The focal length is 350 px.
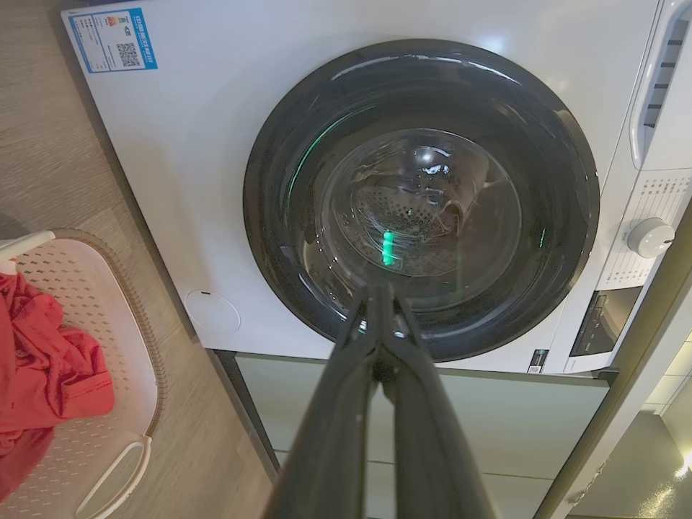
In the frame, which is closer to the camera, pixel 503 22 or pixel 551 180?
pixel 503 22

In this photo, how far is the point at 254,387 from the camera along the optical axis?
0.867 meters

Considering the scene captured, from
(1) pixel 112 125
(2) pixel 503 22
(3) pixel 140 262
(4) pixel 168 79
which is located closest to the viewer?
(2) pixel 503 22

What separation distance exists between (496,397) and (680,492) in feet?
3.367

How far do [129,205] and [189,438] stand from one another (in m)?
0.518

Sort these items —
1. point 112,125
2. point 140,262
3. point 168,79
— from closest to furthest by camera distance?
point 168,79, point 112,125, point 140,262

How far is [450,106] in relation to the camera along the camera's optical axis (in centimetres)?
38.4

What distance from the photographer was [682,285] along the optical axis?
0.449m

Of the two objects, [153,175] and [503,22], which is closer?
[503,22]

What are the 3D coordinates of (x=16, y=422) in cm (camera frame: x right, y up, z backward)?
(-35.4, -17.6, -40.9)

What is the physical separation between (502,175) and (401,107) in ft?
0.508

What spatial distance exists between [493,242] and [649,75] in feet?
0.864

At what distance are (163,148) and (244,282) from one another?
0.800ft

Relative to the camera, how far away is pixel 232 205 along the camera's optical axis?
0.553m

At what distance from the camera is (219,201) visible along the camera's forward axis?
558 millimetres

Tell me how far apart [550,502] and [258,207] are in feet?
3.457

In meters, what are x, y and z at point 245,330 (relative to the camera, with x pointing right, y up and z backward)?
(-0.194, -0.138, -0.724)

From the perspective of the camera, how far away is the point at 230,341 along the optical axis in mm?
757

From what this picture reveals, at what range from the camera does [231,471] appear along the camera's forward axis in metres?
0.991

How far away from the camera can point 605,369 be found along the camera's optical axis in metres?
0.609

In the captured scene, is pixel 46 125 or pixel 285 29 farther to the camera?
pixel 46 125

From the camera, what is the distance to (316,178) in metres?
0.490

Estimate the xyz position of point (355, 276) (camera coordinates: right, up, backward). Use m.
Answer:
(0.015, -0.027, -0.578)
